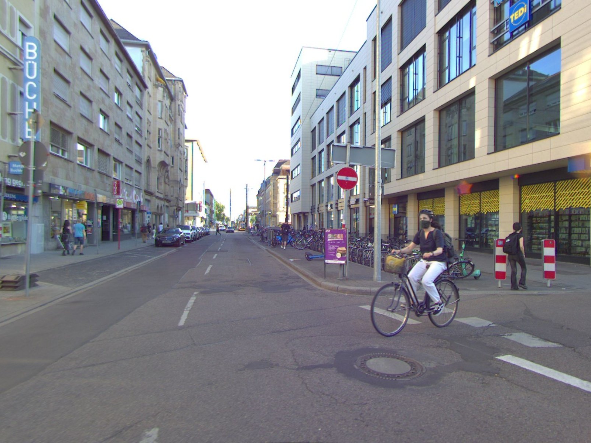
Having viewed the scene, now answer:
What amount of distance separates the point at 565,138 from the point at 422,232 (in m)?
10.9

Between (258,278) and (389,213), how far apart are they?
2260 centimetres

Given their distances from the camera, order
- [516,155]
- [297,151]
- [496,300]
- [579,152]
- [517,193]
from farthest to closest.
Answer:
[297,151], [517,193], [516,155], [579,152], [496,300]

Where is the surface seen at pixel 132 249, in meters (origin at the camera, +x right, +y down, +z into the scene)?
(-10.28, 1.70, 22.99)

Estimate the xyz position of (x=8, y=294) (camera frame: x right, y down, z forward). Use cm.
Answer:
(-638, 156, 811)

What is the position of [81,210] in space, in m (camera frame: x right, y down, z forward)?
(-14.33, -0.70, 24.47)

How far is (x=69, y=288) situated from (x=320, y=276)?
644cm

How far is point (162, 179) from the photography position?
5393 centimetres

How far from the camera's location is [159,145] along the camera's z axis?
4623 centimetres

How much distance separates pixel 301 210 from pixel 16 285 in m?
57.0

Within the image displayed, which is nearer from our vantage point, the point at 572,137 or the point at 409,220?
the point at 572,137

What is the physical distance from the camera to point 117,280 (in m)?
10.9

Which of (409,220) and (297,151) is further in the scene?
(297,151)

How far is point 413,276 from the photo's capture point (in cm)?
531

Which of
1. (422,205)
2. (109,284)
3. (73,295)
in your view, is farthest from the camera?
(422,205)

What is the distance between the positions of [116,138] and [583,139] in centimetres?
3180

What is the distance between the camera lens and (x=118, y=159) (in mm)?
32852

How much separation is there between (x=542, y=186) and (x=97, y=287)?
17302 millimetres

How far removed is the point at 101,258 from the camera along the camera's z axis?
16.6 metres

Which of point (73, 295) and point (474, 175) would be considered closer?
point (73, 295)

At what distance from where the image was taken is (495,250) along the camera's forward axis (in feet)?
30.6

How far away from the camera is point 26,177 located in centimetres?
799

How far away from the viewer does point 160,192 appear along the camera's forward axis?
48891mm
